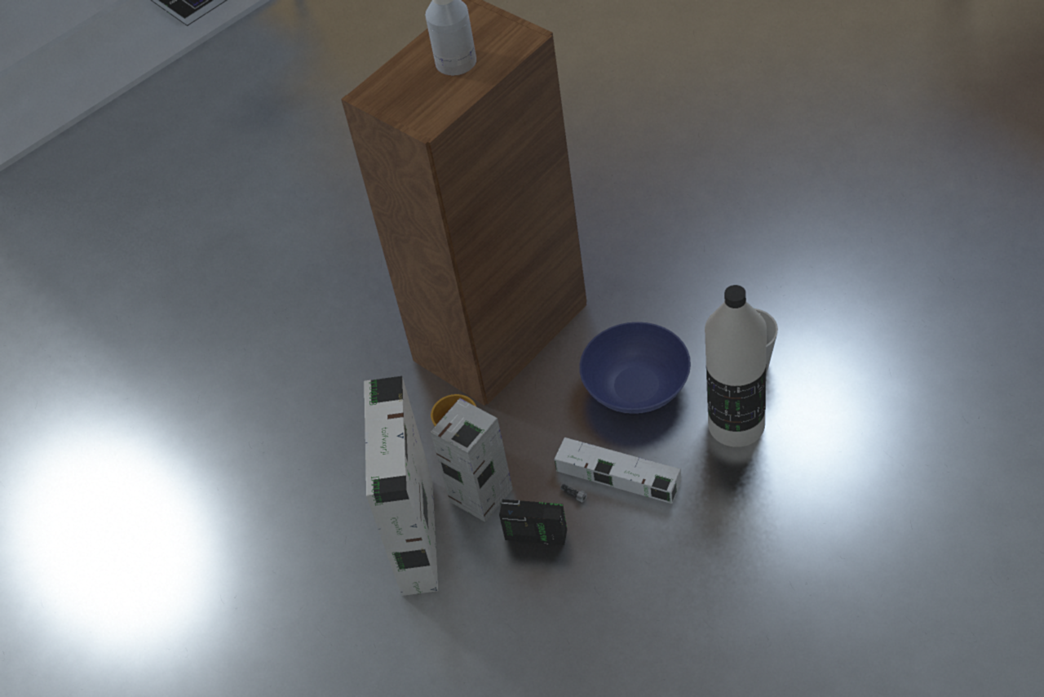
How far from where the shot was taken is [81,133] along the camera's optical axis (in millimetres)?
2982

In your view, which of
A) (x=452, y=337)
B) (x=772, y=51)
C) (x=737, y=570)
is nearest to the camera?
(x=737, y=570)

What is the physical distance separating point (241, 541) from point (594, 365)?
24.24 inches

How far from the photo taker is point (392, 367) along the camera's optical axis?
2525 millimetres

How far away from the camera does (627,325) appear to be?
2456 mm

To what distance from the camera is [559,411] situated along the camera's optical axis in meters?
2.430

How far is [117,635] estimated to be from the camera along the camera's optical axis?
7.439 feet

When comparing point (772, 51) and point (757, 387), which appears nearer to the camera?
point (757, 387)

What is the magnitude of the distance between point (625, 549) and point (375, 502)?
0.412 meters

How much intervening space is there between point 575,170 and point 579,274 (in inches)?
13.17

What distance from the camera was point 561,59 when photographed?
2956mm

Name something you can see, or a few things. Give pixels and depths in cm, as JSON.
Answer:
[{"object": "bottle", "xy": [736, 370], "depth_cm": 220.2}]

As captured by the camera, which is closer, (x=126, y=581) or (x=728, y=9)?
(x=126, y=581)

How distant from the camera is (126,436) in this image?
250.0 cm

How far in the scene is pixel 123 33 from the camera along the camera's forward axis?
3143 mm

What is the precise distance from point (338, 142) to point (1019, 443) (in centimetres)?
134.6

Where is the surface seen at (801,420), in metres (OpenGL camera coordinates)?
(0.431, -0.111, -2.366)

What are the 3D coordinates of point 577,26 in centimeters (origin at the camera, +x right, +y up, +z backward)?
(10.8, 63.2, -301.1)
